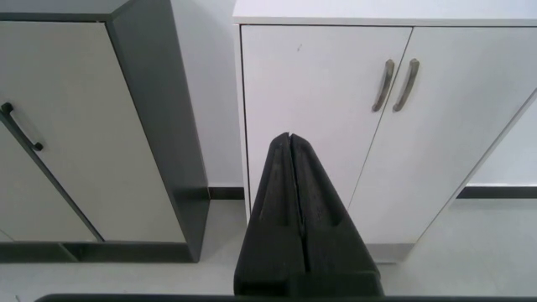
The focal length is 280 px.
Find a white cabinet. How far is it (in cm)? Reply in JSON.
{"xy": [336, 109], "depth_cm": 47.0}
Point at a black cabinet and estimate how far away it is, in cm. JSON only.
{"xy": [101, 126], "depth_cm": 49.1}
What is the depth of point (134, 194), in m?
0.628
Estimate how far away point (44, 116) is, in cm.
48.0
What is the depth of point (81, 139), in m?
0.516
